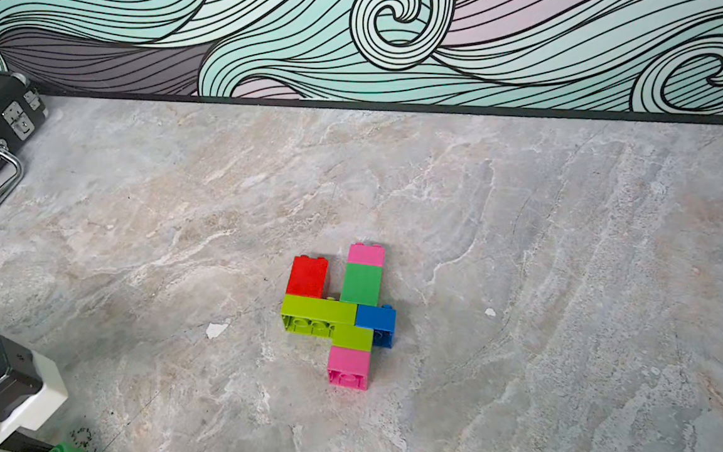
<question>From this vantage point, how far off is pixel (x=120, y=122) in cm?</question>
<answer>56.8 cm</answer>
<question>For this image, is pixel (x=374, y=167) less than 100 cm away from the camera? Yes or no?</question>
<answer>yes</answer>
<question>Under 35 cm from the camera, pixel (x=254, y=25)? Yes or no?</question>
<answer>no</answer>
